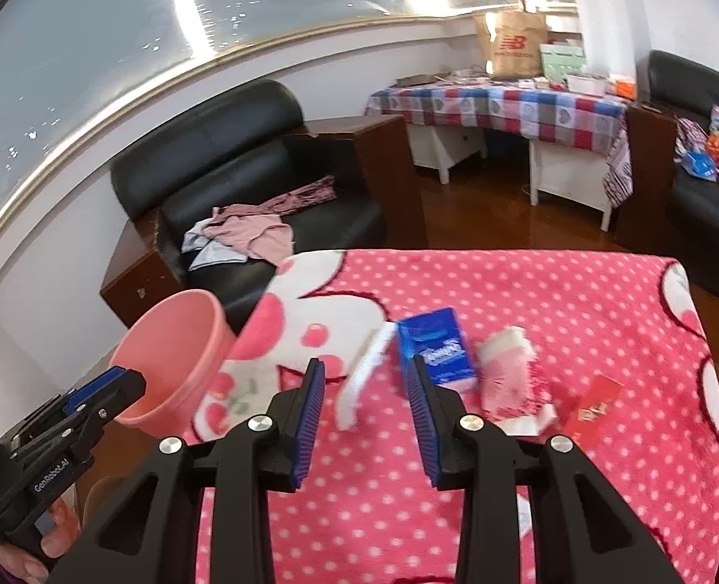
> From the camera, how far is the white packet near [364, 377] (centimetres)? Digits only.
23.9
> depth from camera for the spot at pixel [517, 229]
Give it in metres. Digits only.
1.109
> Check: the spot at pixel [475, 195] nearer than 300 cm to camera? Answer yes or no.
yes
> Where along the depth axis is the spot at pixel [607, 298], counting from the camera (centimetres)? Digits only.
22.6
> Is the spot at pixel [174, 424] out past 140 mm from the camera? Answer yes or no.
yes
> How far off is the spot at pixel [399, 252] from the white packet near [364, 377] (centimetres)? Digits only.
16.5
